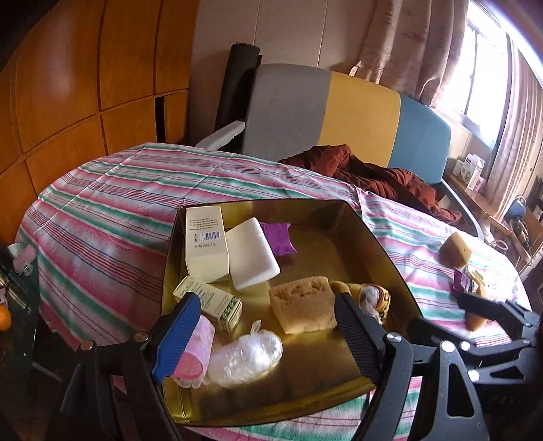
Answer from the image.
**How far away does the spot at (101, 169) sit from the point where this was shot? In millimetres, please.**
Maybe 471 millimetres.

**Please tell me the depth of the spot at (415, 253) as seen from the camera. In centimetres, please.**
Approximately 33.9 centimetres.

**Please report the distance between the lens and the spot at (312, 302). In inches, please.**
Roughly 8.2 inches from the viewpoint.

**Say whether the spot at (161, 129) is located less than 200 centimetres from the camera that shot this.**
yep

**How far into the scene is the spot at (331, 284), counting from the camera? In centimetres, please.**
The spot at (331, 284) sits about 23.1 centimetres away.

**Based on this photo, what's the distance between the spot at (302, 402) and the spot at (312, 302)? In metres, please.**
About 0.111 metres.

